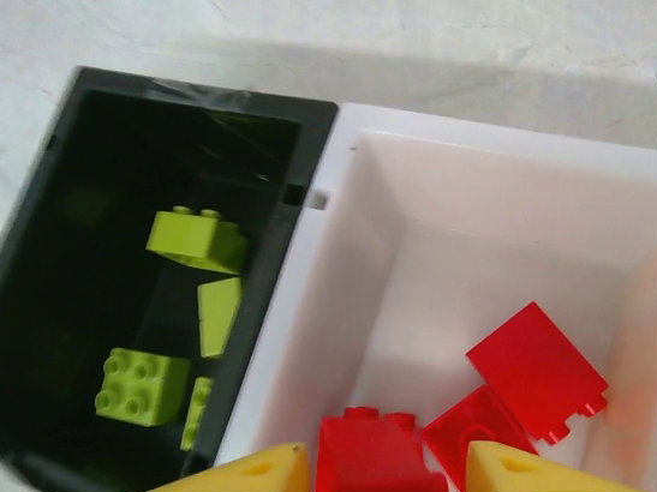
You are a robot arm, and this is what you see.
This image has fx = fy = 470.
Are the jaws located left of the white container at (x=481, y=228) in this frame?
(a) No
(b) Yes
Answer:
b
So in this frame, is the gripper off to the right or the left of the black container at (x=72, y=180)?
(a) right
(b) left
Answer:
a
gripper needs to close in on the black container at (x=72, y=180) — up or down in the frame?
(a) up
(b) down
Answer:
a
